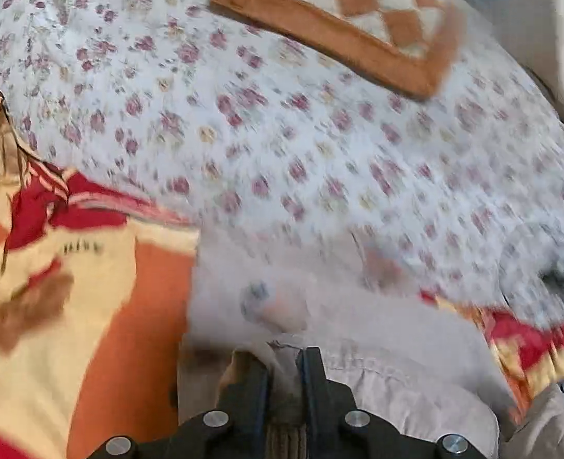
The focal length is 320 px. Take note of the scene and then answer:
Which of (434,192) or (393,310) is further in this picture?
(434,192)

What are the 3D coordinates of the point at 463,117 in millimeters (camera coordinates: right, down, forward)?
(333, -220, 504)

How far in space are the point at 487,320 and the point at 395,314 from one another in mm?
325

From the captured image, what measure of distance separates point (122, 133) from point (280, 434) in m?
0.439

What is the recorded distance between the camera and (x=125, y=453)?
2.25 inches

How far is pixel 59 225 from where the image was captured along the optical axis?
34.1cm

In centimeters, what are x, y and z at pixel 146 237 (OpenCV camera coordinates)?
(-17.6, 0.6, 38.9)

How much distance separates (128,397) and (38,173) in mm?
356

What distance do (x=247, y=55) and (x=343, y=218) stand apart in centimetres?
29.2

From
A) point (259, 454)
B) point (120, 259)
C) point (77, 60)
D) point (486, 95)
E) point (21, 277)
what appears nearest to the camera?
point (259, 454)

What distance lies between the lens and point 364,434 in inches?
2.57

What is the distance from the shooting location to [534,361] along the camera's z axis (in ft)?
1.482

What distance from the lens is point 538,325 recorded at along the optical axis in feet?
1.723

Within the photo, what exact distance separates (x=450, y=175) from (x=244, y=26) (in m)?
0.452

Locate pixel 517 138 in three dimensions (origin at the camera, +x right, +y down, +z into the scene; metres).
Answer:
(0.491, -0.214, 0.525)

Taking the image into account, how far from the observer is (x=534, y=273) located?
2.070 ft

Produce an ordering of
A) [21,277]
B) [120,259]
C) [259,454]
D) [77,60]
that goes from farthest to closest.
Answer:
[77,60] → [120,259] → [21,277] → [259,454]

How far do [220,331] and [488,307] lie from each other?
0.604 metres

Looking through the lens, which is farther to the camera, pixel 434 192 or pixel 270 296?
pixel 434 192

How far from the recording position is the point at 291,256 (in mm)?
443

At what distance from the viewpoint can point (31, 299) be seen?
0.767 ft

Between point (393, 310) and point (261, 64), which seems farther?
point (261, 64)

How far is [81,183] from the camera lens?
0.399 meters
